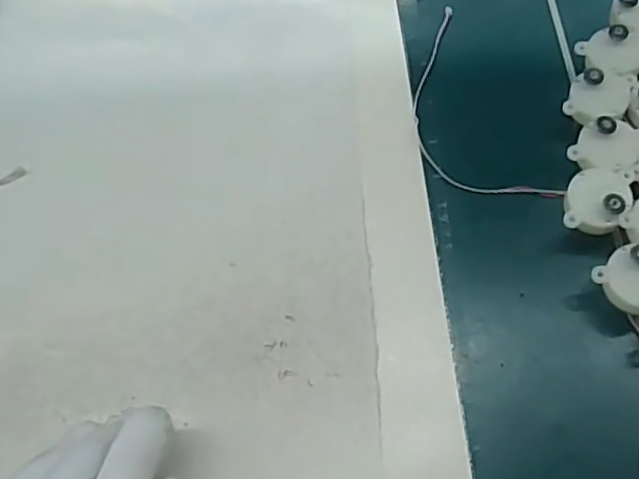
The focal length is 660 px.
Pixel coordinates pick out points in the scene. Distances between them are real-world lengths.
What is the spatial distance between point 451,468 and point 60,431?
0.586 feet

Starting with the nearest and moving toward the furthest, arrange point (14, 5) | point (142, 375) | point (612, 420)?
point (612, 420) < point (142, 375) < point (14, 5)

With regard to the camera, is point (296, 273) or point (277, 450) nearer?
point (277, 450)

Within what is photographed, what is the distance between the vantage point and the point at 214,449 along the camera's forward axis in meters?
0.31

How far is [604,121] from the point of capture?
0.33 m

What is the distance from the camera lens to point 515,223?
34.4 cm

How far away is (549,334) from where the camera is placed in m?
0.32

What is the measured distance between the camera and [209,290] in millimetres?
348

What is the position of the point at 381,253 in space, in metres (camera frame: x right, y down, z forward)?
(0.034, 0.007, 0.344)

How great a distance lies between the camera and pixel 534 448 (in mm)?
297

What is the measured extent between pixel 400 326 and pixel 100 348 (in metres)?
0.15

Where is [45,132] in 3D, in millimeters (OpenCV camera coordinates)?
(-151, -62, 395)

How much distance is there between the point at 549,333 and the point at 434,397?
6.5 cm

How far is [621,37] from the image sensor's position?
345mm

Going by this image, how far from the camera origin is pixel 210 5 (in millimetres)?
426

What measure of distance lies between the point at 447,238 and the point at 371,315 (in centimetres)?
5.8

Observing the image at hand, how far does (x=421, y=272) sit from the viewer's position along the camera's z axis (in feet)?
1.10

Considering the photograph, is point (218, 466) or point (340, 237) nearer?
point (218, 466)

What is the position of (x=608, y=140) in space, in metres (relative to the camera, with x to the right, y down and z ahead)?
(0.151, -0.052, 0.325)

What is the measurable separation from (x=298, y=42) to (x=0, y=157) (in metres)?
0.18

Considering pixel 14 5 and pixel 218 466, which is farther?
pixel 14 5

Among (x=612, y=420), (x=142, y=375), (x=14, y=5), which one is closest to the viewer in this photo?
(x=612, y=420)

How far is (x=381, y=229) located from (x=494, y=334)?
80 millimetres
